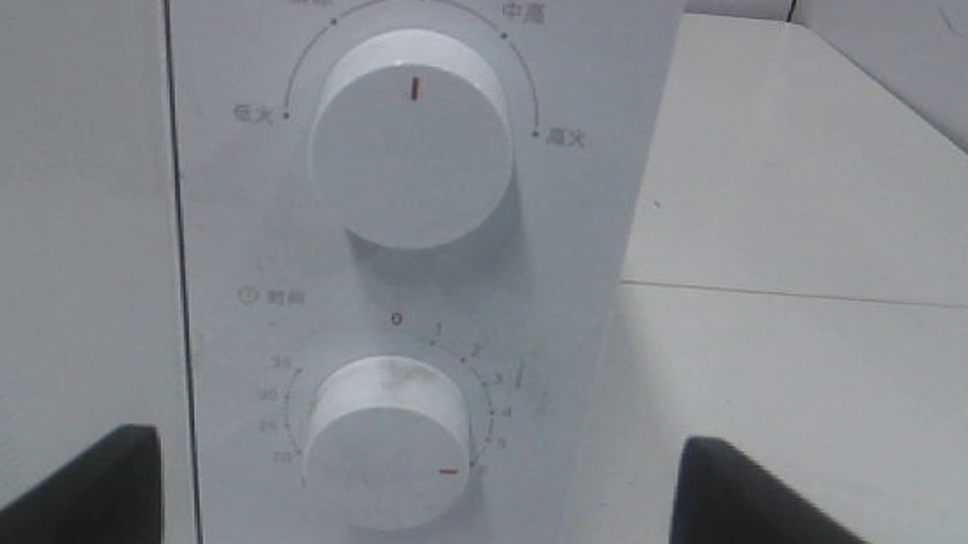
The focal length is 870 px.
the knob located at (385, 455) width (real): 3.5 cm
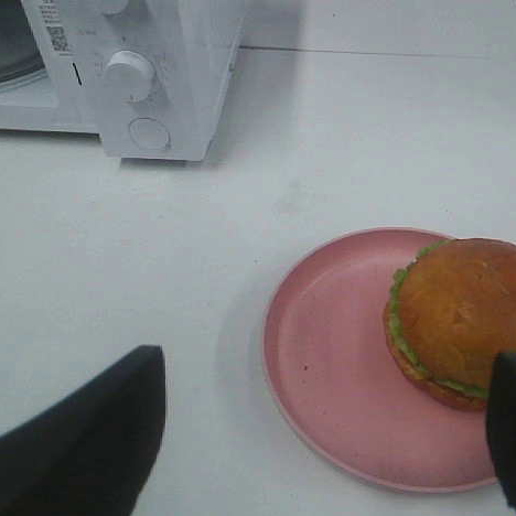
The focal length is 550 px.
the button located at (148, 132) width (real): 3.6 cm
